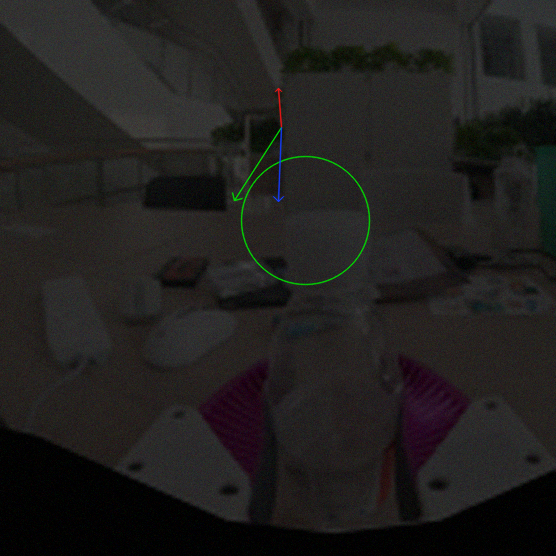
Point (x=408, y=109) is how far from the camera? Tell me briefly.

246.5cm.

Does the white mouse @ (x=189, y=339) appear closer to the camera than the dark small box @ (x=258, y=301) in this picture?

Yes

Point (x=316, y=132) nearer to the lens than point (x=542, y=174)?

No

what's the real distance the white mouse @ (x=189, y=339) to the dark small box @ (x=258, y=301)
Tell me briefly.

12.9cm

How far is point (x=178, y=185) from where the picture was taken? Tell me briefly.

It's about 165.6cm away.

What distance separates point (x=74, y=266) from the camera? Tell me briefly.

I'd say 59.6cm.

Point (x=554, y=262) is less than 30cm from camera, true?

No

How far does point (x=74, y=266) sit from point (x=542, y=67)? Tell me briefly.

Around 665.7cm.

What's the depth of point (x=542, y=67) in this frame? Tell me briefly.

I'd say 347.9cm.

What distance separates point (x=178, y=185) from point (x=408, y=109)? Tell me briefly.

I get 207.0cm.

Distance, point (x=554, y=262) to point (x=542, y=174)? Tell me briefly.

Just about 20.4cm.

